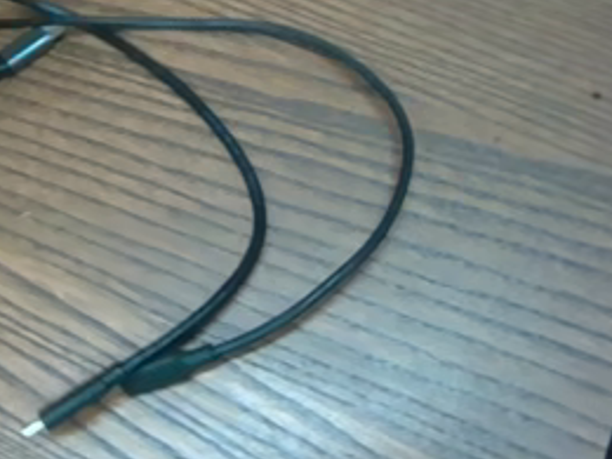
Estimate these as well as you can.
pixel x=535, y=170 depth estimate:
29.1 cm
pixel x=410, y=173 observed depth:
28.9 cm
est. distance pixel x=41, y=300 to pixel x=102, y=231:
3.3 cm
